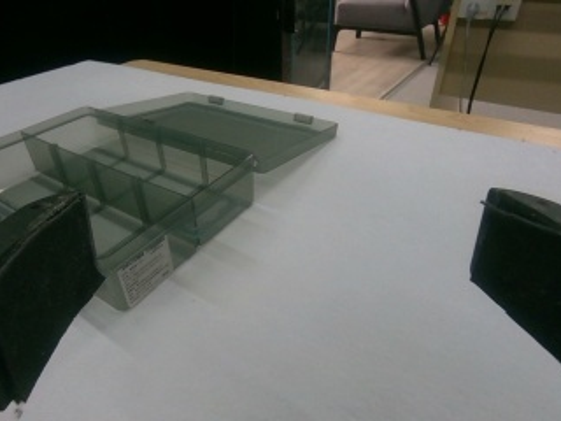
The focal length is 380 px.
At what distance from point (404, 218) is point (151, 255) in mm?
169

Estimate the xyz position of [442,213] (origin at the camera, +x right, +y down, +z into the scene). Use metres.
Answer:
(0.111, 0.002, 0.270)

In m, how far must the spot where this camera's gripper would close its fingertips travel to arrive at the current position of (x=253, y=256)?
0.128

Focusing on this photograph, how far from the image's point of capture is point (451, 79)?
4.550ft

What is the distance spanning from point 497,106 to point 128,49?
46.33 inches

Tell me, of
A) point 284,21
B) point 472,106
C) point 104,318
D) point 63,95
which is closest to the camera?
point 104,318

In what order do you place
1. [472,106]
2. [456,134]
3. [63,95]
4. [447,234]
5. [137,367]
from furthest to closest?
[472,106] > [63,95] > [456,134] > [447,234] > [137,367]

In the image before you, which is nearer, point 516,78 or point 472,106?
point 516,78

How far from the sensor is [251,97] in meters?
0.474

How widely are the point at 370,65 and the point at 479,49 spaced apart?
1.871 metres

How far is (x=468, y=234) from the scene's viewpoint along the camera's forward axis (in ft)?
0.831

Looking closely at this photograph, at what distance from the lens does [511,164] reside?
12.58 inches

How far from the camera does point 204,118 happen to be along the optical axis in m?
0.414

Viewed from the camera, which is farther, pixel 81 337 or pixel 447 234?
pixel 447 234

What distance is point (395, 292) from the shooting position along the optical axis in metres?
0.213

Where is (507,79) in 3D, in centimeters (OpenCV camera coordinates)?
(73.0, -42.2, 127.3)

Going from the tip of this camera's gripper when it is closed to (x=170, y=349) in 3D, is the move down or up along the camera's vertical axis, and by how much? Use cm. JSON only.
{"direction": "down", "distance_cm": 6.0}

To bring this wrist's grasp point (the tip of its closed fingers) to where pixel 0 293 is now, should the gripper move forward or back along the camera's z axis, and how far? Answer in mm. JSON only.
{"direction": "back", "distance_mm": 57}

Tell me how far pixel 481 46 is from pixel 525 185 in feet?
3.961

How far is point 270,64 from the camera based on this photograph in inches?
61.91

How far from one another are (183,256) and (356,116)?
26.7cm

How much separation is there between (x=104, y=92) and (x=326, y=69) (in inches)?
69.34

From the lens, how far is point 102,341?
186mm

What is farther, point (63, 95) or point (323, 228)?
point (63, 95)

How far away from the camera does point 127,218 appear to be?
0.874ft

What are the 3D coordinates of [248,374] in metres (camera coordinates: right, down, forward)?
(-0.015, 0.075, 0.173)

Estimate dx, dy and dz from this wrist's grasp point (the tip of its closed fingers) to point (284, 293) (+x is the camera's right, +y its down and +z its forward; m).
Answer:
(0.001, 0.038, 0.100)
